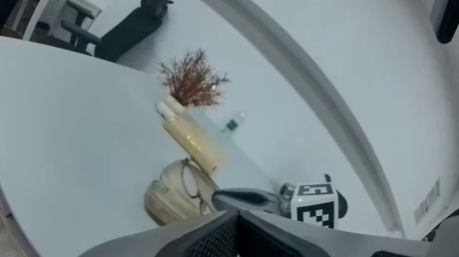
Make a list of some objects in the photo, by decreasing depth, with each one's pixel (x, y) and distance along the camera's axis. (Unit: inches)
- clear plastic bottle: [233, 124], 38.3 in
- white vase: [171, 102], 19.3 in
- yellow bottle: [184, 129], 18.4 in
- dried red plant: [191, 80], 17.5 in
- beige handbag: [183, 190], 11.2 in

